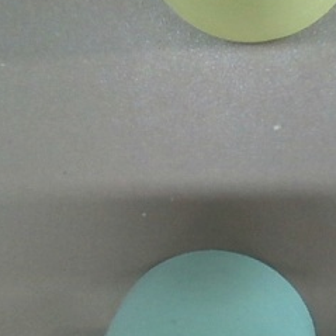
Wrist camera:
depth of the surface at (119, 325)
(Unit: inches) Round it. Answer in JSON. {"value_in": 6}
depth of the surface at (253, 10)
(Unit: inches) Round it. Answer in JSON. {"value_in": 6}
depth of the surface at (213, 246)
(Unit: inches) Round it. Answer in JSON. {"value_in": 8}
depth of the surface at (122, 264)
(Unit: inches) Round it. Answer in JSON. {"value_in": 8}
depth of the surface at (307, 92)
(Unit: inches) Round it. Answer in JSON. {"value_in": 7}
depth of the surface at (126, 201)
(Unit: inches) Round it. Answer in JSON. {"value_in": 8}
